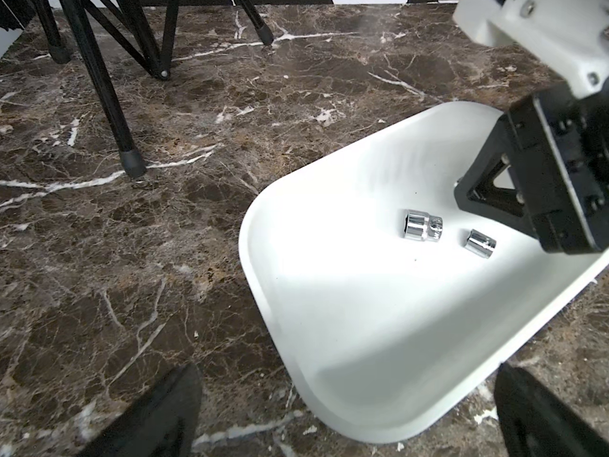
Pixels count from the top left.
remaining gripper advance to the tripod at pixel (153, 58) - 0.32 meters
wrist-cam fingertip alignment to the tripod at pixel (153, 58) - left by 0.22 meters / up by 0.06 meters
